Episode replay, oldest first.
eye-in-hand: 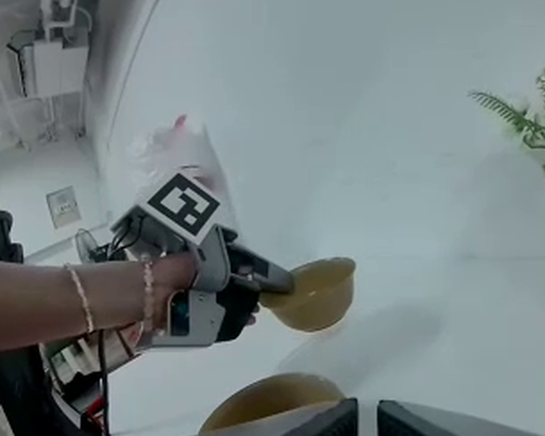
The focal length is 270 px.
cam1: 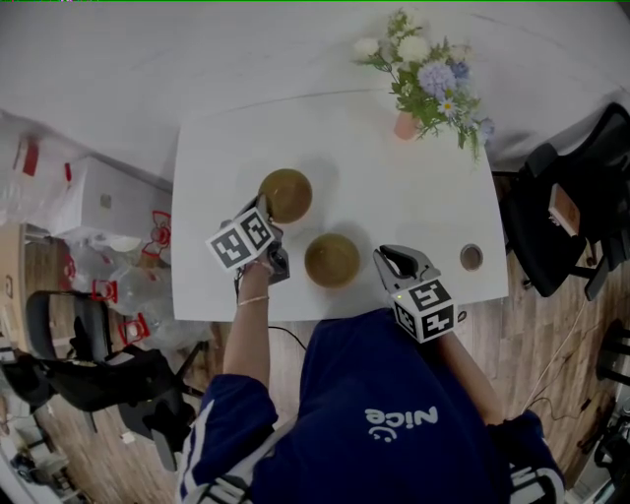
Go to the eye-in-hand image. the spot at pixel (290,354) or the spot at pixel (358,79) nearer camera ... the spot at pixel (290,354)
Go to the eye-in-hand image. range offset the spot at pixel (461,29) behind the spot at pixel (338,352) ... 5.4 centimetres
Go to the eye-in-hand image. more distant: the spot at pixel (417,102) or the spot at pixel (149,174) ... the spot at pixel (149,174)
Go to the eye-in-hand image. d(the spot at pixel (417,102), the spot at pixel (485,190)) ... 21.0 centimetres
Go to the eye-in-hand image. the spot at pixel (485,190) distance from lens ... 37.8 centimetres
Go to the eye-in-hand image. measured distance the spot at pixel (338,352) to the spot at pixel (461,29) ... 55.7 centimetres
